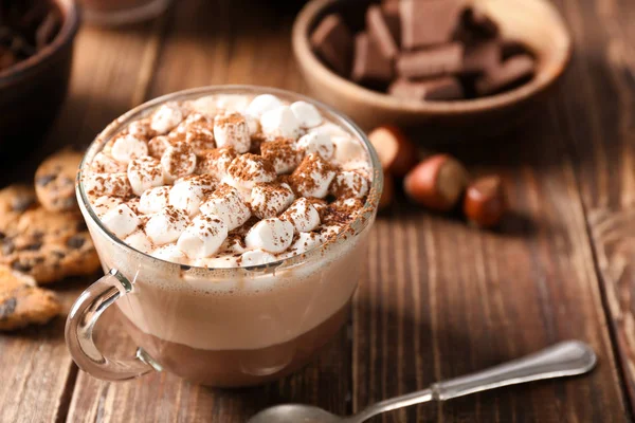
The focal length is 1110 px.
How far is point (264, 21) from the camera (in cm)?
56.3
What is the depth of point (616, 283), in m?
0.42
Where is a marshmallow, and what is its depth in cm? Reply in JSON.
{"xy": [202, 237], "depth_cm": 33.0}
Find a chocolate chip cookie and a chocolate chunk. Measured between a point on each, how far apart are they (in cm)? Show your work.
Chocolate chip cookie: pixel (58, 181), depth ~ 43.2 cm
Chocolate chunk: pixel (428, 89), depth ~ 47.5 cm
Gap in the image plane ~ 15.4 cm
Depth gap = 47.5 - 43.2 = 4.3 cm
Total distance = sqrt(gap in the image plane**2 + depth gap**2) = sqrt(15.4**2 + 4.3**2) = 16.0 cm
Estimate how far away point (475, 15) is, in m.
0.52
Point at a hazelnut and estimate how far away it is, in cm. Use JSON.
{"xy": [436, 182], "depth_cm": 44.4}
